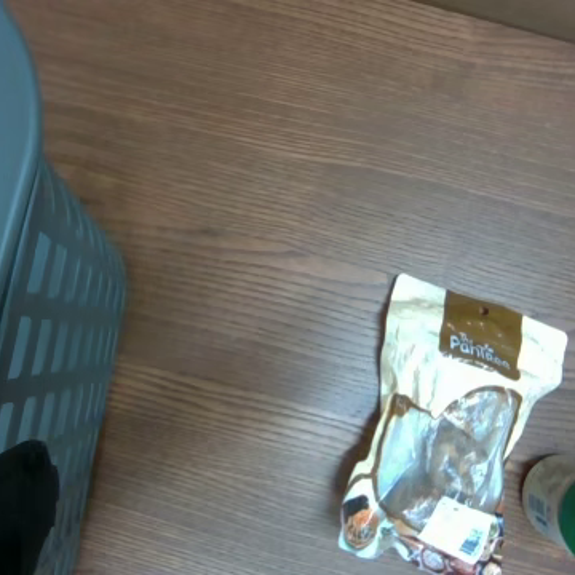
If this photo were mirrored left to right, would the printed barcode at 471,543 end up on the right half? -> no
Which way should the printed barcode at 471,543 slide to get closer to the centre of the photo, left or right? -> left
